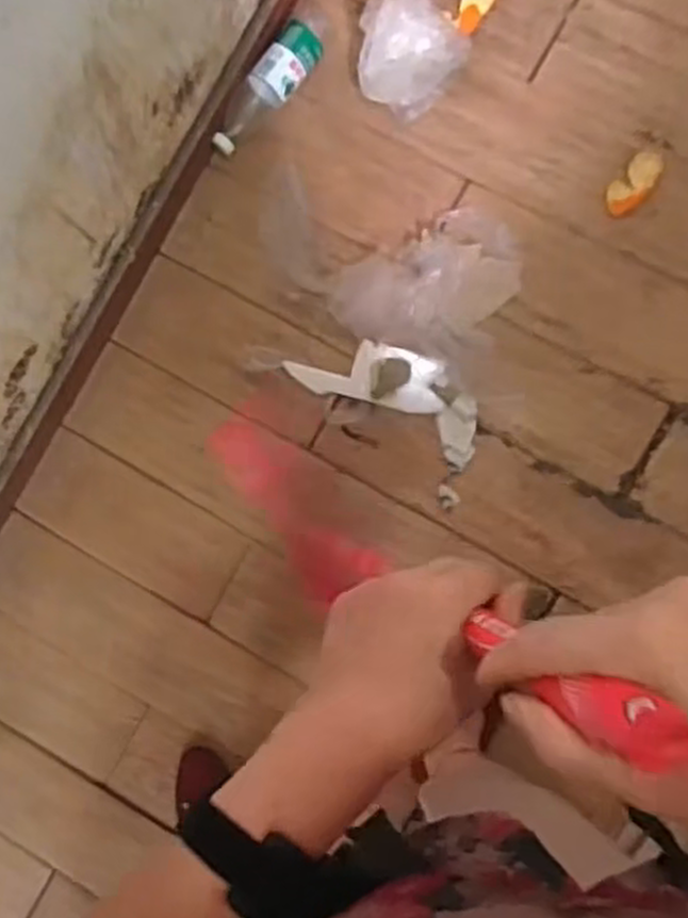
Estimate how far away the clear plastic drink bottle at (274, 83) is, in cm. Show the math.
Edge pixels: (321, 20), (215, 151)
Physical span: about 23.1 cm
Span in the image = sqrt((321 - 215)^2 + (151 - 20)^2) = 169 px
Focal length: about 840 px
Distance = focal length * physical span / span in the image = 840 * 23.1 / 169 = 114.8 cm
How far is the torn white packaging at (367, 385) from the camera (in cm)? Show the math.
Edge pixels: (279, 362), (467, 465)
Physical span: about 29.9 cm
Span in the image = sqrt((467 - 279)^2 + (465 - 362)^2) = 214 px
Distance = focal length * physical span / span in the image = 840 * 29.9 / 214 = 117.4 cm
